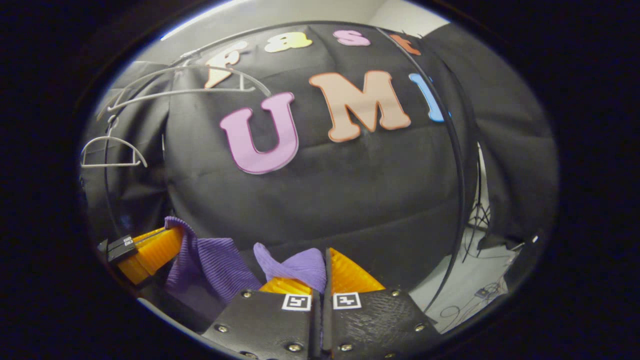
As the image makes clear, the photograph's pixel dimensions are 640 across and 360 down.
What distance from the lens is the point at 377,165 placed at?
0.539m

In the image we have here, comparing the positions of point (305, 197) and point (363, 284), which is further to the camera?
point (305, 197)

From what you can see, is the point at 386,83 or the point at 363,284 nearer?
the point at 363,284

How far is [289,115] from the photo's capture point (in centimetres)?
50.7

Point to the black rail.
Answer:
(459, 165)

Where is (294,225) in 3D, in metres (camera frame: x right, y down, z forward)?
(-0.091, 0.164, 0.541)

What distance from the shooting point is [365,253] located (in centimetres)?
56.4

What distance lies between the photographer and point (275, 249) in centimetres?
54.2

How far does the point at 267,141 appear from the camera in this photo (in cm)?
52.5

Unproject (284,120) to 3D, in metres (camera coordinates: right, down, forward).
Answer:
(-0.127, -0.252, 0.509)

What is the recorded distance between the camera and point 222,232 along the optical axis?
0.543m

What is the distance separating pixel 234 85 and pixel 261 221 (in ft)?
2.175

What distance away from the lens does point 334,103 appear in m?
0.495

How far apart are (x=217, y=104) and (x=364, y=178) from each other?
0.705m

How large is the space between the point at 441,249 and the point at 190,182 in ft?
4.164

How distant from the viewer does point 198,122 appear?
0.495 metres

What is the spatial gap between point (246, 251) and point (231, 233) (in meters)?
0.103
